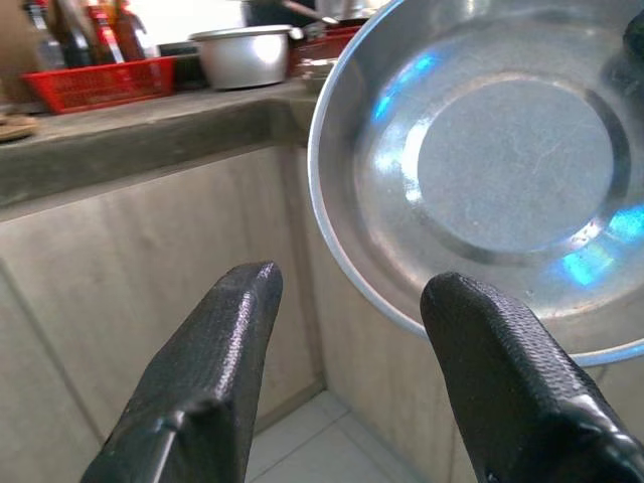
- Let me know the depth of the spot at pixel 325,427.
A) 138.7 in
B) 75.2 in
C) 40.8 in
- C
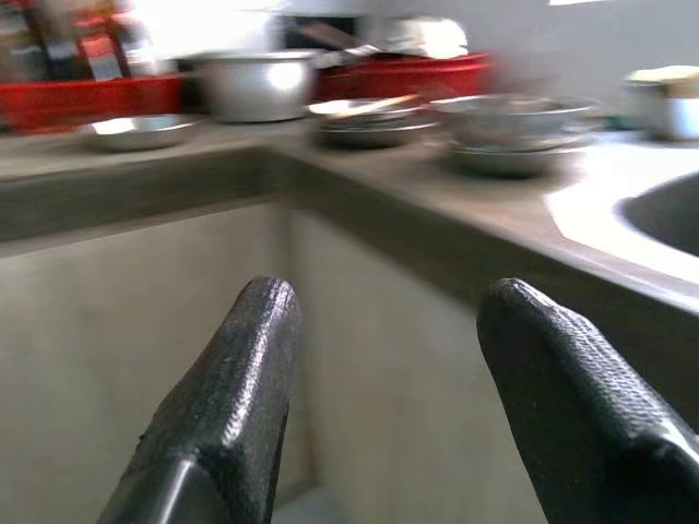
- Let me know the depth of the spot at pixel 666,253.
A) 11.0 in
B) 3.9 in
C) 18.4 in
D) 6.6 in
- A
